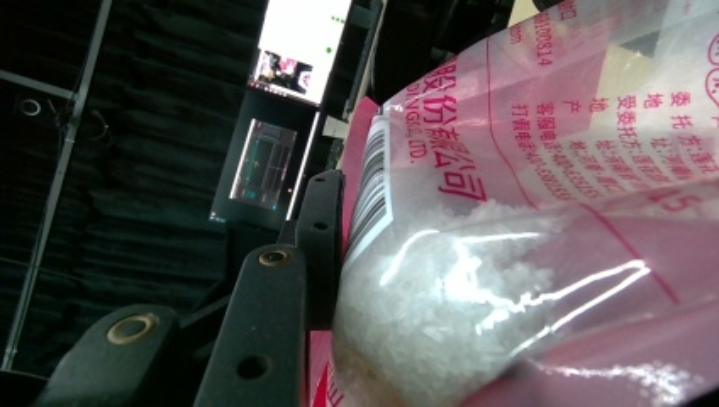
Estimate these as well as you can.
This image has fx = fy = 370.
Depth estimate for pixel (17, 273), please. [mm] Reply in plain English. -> From where the picture was taken, pixel (17, 273) is about 2404 millimetres away.
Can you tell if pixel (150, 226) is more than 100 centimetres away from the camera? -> yes
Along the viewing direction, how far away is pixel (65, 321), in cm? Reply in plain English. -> Pixel (65, 321) lies at roughly 243.1 centimetres from the camera.
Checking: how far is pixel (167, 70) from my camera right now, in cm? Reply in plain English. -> From the viewpoint of this photo, pixel (167, 70) is 225.0 centimetres away.
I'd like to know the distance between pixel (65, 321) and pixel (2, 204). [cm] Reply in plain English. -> The distance separating pixel (65, 321) and pixel (2, 204) is roughly 85.3 centimetres.
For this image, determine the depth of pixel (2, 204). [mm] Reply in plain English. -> Pixel (2, 204) appears at a camera distance of 2352 millimetres.
